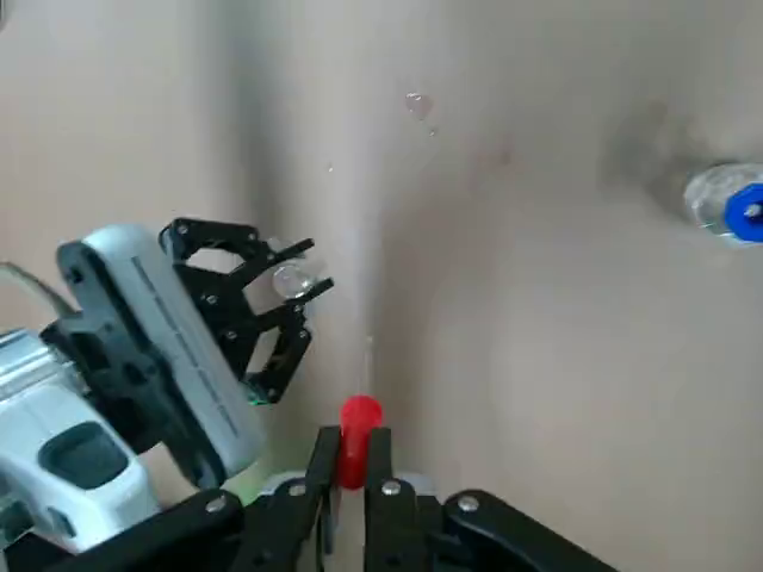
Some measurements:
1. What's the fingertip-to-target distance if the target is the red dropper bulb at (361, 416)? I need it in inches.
roughly 0.4 inches
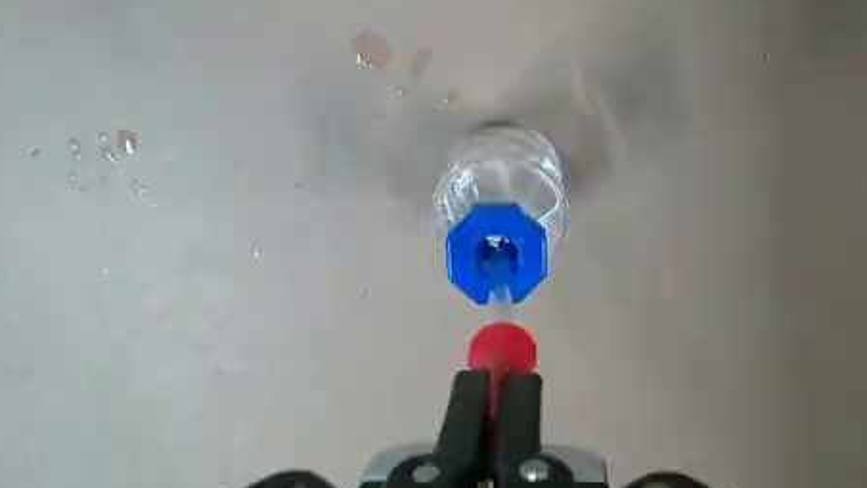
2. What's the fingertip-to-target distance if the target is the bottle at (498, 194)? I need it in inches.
roughly 4.8 inches
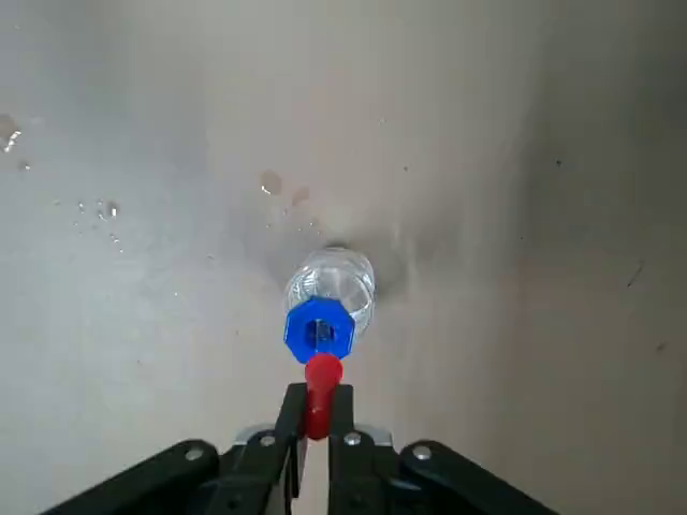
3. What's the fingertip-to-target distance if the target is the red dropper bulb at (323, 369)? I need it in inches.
roughly 0.5 inches
